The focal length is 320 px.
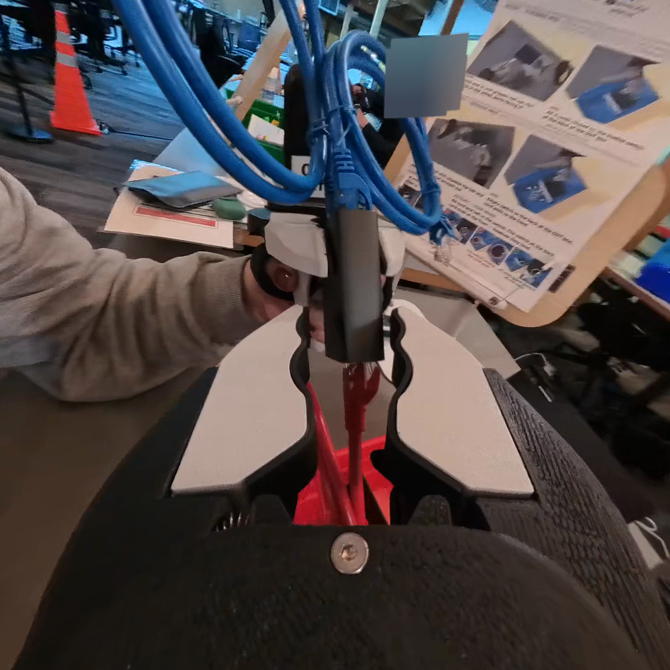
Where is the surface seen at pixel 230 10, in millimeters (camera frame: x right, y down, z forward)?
(-1499, -4838, 4783)

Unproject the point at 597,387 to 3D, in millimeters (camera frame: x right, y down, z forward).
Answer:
(1586, 308, 1831)

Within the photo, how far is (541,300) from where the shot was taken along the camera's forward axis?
411 mm

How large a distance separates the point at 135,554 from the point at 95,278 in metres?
0.34

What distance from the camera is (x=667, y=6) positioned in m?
0.32

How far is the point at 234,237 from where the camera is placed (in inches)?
22.64

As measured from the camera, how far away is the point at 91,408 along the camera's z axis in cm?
34.1

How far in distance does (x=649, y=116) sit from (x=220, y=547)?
55.8 centimetres

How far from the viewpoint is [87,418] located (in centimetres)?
33.3

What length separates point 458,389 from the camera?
84 millimetres

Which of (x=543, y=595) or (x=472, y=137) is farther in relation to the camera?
(x=472, y=137)

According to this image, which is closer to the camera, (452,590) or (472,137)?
(452,590)

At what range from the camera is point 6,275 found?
0.881 ft

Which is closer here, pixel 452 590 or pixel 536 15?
pixel 452 590

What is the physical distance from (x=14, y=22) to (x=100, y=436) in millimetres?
5459

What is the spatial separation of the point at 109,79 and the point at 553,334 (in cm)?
544.8

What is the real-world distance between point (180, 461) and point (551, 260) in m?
0.47

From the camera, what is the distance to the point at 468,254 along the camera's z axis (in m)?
0.45

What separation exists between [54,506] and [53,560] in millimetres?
41

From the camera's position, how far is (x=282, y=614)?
4.5 centimetres

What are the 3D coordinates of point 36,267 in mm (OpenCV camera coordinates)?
(-243, -57, 280)
